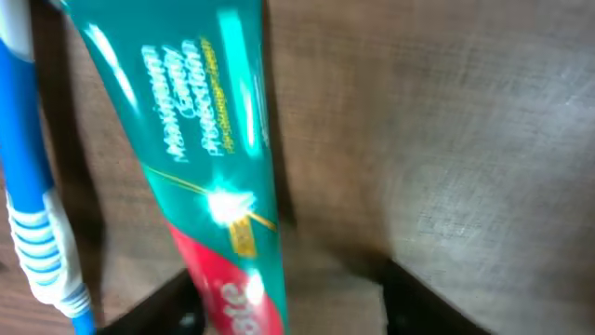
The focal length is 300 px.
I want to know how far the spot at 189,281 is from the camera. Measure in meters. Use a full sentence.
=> From the viewpoint of this photo, the spot at 189,281 is 0.078 meters away.
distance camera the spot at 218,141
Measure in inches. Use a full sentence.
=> The camera sees the spot at 218,141 at a depth of 2.5 inches.
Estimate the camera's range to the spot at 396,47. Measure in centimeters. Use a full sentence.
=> Relative to the camera, the spot at 396,47 sits at a depth of 6.3 centimeters.
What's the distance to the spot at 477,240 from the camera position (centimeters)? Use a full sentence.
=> The camera sees the spot at 477,240 at a depth of 8.9 centimeters.
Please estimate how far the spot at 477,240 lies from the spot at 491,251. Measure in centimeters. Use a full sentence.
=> In the real scene, the spot at 477,240 and the spot at 491,251 are separated by 0.7 centimeters, point to point.
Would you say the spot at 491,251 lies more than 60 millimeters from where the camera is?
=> yep
